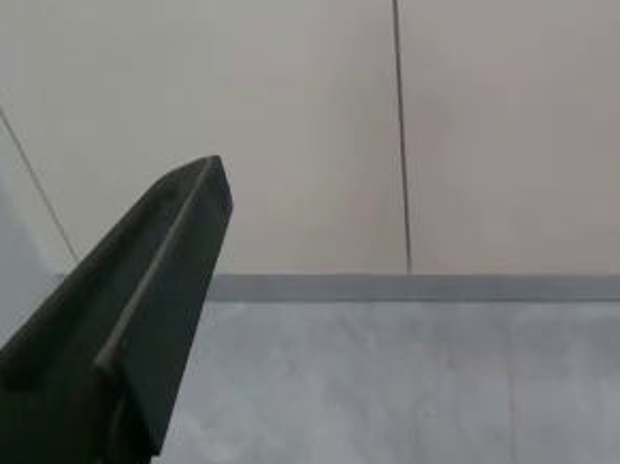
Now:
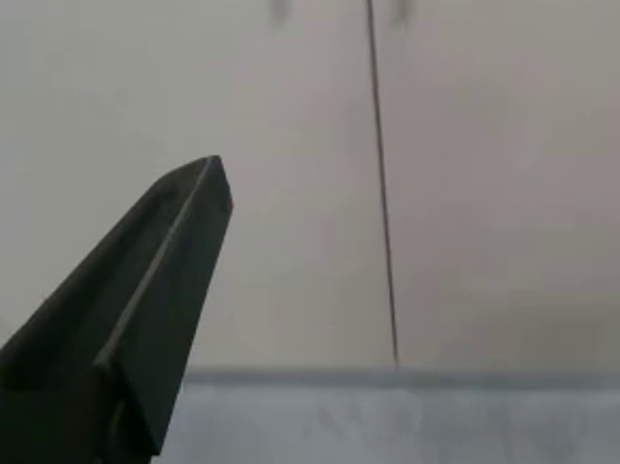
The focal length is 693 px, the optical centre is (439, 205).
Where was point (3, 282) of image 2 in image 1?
[72, 187]
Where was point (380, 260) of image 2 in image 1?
[396, 165]
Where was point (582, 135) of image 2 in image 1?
[566, 45]
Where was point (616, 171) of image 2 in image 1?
[595, 78]
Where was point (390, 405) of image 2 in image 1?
[402, 317]
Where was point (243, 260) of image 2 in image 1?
[280, 165]
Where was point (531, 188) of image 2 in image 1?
[524, 94]
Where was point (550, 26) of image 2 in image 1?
out of view
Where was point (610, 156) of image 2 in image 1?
[589, 64]
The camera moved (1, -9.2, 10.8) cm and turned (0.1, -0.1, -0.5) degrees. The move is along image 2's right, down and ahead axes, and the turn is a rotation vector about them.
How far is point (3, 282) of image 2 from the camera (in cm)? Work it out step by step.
Match in image 1: (72, 187)
Lens distortion: too large to triangulate
Depth ~ 63.0 cm
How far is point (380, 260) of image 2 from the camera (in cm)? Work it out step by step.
Match in image 1: (396, 165)
Lens distortion: small
With the camera's turn undone = (396, 165) rotated by (-0.1, 0.1, 0.5) degrees = (398, 166)
Shift in y = 166 - 260 = -94 px
Pixels from centre = 166 - 205 = -39 px
Depth = (focal length * move down - pixels from centre * move ahead) / shift = (693 * (-9.2) - (-39) * 10.8) / (-94) = (-6375.6 - (-421.2)) / (-94) = -5954.4 / (-94) = 63.3 cm
